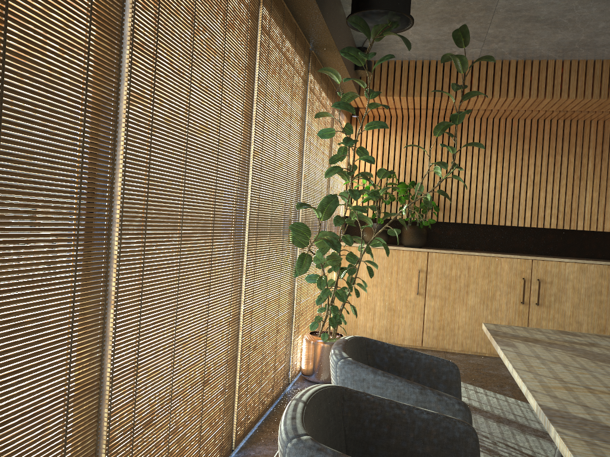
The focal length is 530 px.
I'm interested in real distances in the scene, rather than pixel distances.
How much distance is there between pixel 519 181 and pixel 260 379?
4800 millimetres

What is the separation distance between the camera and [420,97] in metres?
6.75

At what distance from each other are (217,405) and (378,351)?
979mm

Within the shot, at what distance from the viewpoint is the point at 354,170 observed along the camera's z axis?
4.74 m

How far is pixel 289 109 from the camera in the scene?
13.6 feet

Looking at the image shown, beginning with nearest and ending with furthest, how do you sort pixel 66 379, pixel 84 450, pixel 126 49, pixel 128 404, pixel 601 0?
1. pixel 66 379
2. pixel 84 450
3. pixel 126 49
4. pixel 128 404
5. pixel 601 0

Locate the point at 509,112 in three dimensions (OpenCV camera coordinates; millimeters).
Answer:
(2581, -1466, 6683)

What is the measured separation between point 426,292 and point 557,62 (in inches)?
120

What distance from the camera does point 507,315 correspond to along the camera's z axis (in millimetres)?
6471

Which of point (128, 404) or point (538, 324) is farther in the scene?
point (538, 324)

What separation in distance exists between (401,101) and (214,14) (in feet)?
13.8

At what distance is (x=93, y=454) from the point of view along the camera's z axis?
72.4 inches

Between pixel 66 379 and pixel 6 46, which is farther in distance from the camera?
pixel 66 379

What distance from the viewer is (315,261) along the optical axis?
14.9ft

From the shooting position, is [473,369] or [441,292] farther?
[441,292]

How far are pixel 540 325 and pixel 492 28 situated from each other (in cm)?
351

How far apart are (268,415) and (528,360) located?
7.37ft

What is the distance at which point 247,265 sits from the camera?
11.1 feet

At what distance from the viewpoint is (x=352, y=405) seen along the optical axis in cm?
191

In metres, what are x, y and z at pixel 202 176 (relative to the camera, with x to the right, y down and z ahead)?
(-0.50, -0.26, 2.60)

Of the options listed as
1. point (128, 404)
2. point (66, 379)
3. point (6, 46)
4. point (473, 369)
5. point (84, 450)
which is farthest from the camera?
point (473, 369)

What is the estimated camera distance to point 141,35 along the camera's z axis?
6.46 feet

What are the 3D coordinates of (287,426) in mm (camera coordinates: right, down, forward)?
(-50, 563, 1496)
